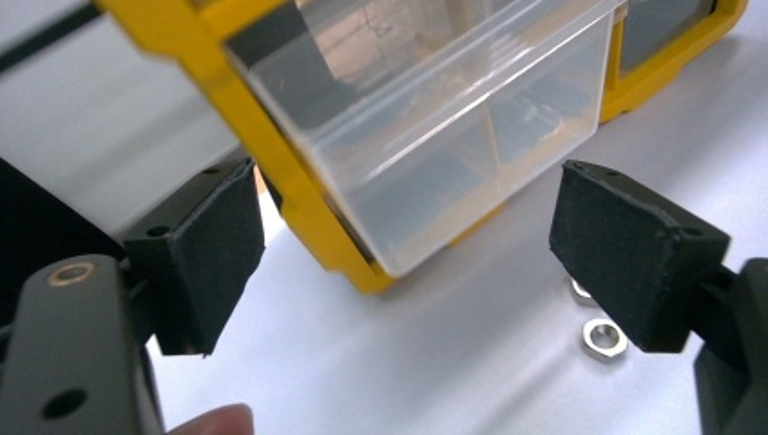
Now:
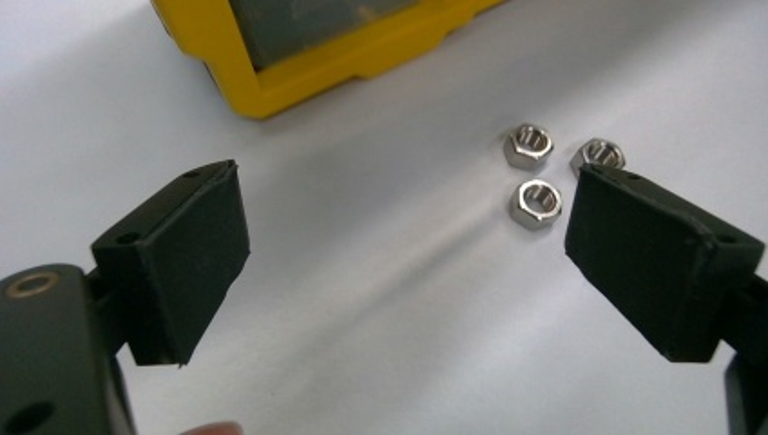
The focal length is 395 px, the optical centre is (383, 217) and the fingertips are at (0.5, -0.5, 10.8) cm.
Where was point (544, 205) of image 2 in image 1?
[612, 338]
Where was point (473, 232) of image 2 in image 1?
[554, 369]
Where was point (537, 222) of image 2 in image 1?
[608, 358]
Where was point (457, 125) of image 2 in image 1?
[527, 273]
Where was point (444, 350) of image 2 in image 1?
out of view
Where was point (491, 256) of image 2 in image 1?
[573, 391]
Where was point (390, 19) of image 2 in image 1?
[462, 199]
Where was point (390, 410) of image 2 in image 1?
out of view
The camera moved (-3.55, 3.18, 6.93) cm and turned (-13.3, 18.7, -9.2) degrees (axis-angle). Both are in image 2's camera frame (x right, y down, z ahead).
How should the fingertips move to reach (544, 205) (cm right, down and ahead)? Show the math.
In image 1: (612, 338)
Lens distortion: small
With the camera's turn undone = (612, 338) rotated by (13.3, -18.7, 9.2) degrees = (445, 255)
Disparity in x = 445 - 544 = -99 px
Pixels from centre = 445 - 383 = 62 px
Depth = (focal length * move right - pixels from centre * move ahead) / disparity = (395 * (-3.55) - 62 * 6.93) / (-99) = (-1402.25 - 429.66) / (-99) = -1831.91 / (-99) = 18.5 cm
Right of the camera = (x - centre x) * depth / focal length = (544 - 383) * 18.5 / 395 = 7.5 cm
Down from the camera = (y - centre y) * depth / focal length = (205 - 217) * 18.5 / 395 = -0.6 cm
From the fingertips = (right, down, depth) - fingertips = (7.5, -0.6, 18.5) - (0.5, -0.5, 10.8) = (7.0, -0.1, 7.7) cm
Would the fingertips close on that exact spot? no
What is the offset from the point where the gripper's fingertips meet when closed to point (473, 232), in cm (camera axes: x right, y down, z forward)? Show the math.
In image 1: (554, 369)
Lens distortion: small
With the camera's turn undone = (554, 369) rotated by (13.3, -18.7, 9.2) degrees = (394, 276)
Disparity in x = 394 - 473 = -79 px
Pixels from centre = 394 - 383 = 11 px
Depth = (focal length * move right - pixels from centre * move ahead) / disparity = (395 * (-3.55) - 11 * 6.93) / (-79) = (-1402.25 - 76.23) / (-79) = -1478.48 / (-79) = 18.7 cm
Right of the camera = (x - centre x) * depth / focal length = (473 - 383) * 18.7 / 395 = 4.3 cm
Down from the camera = (y - centre y) * depth / focal length = (232 - 217) * 18.7 / 395 = 0.7 cm
From the fingertips = (right, down, depth) - fingertips = (4.3, 0.7, 18.7) - (0.5, -0.5, 10.8) = (3.8, 1.2, 7.9) cm
Would the fingertips close on that exact spot? no
